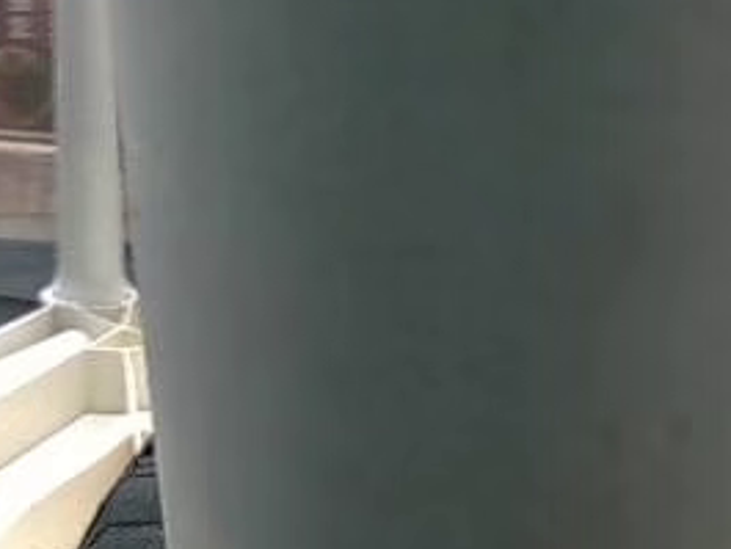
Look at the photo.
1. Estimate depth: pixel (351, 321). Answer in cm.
5 centimetres.
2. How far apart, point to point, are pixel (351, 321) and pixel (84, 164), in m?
0.59 metres.
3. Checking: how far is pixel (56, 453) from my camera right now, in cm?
50 centimetres.
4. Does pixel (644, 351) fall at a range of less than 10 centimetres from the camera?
Yes.
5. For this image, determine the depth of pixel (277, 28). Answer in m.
0.05 metres.
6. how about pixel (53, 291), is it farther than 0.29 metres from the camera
Yes.
